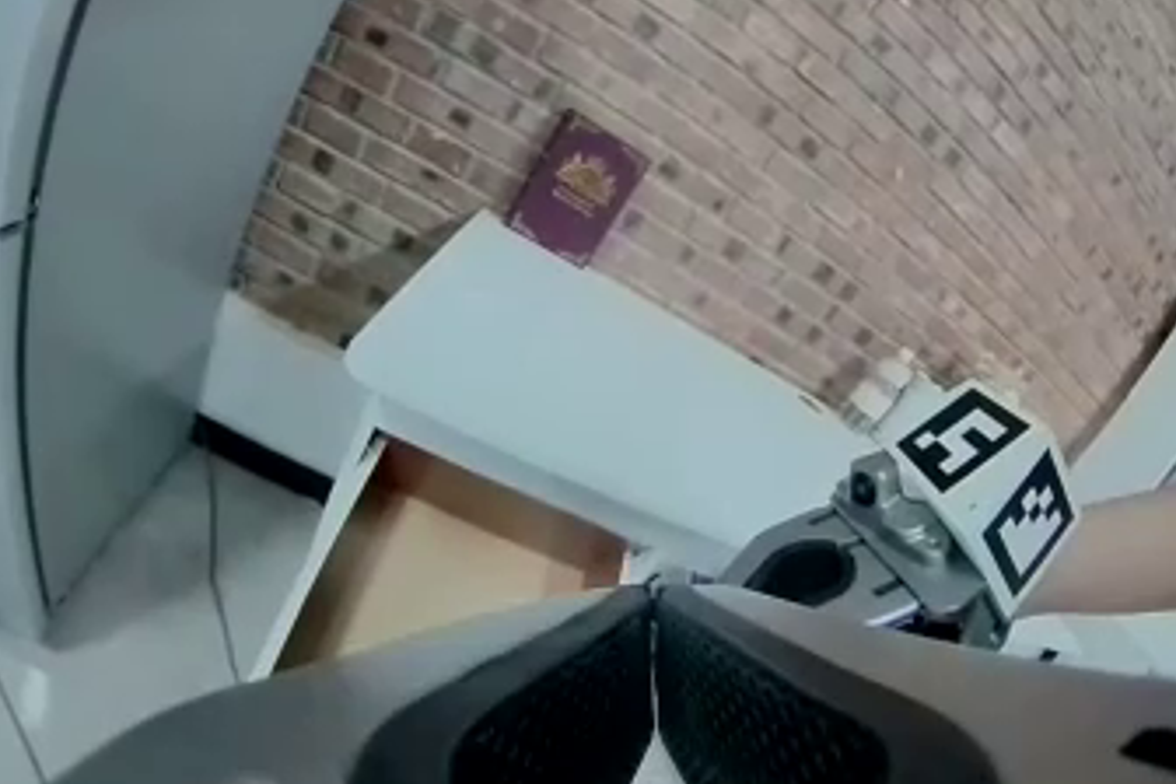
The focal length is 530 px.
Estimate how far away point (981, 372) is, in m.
1.032
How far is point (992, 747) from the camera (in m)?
0.043
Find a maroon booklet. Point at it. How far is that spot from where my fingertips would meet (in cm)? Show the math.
Where the fingertips would meet: pixel (680, 575), depth: about 11.0 cm
Maroon booklet: pixel (572, 187), depth: about 84.0 cm
Forward = object depth - fingertip depth = 84.0 - 11.0 = 73.0 cm
Right of the fingertips: about -12.6 cm
Down from the fingertips: about -29.1 cm
Straight-line distance = sqrt(forward^2 + right^2 + down^2) = sqrt(73.0^2 + (-12.6)^2 + (-29.1)^2) = 79.6 cm
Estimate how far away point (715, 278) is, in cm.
99.3
